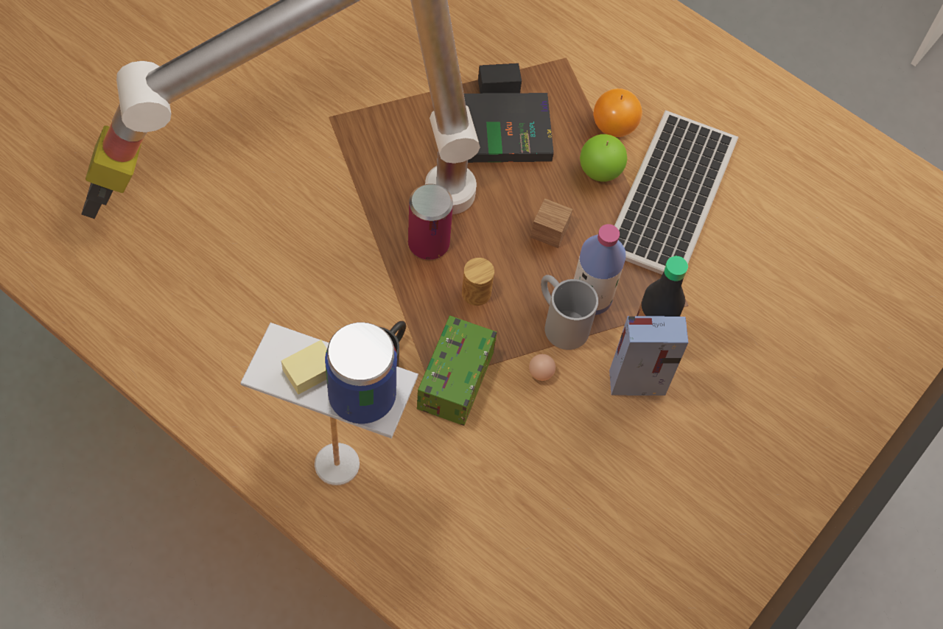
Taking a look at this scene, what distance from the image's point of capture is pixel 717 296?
206.8 centimetres

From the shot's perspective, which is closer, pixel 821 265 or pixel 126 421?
pixel 821 265

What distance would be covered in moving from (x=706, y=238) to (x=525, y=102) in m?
0.378

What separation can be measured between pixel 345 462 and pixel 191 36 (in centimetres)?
83.3

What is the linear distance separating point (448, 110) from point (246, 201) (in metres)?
0.403

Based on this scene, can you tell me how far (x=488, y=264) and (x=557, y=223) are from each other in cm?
14.3

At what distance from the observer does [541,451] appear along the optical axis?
1.925 meters

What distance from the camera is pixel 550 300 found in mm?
2014

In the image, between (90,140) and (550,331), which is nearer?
(550,331)

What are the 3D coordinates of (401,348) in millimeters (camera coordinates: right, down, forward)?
(-105, 52, 1992)

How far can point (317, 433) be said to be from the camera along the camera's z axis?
191.8cm

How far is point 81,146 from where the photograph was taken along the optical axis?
7.002ft

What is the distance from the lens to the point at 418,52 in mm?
2267

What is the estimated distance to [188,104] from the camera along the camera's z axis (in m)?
2.187

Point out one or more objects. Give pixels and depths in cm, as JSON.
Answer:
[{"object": "ball", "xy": [542, 367], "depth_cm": 194.8}, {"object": "jar", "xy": [361, 373], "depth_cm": 151.9}]

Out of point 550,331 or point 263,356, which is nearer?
point 263,356

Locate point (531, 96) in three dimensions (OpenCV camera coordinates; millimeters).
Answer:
(100, -365, 2204)

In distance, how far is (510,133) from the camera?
216.4 cm
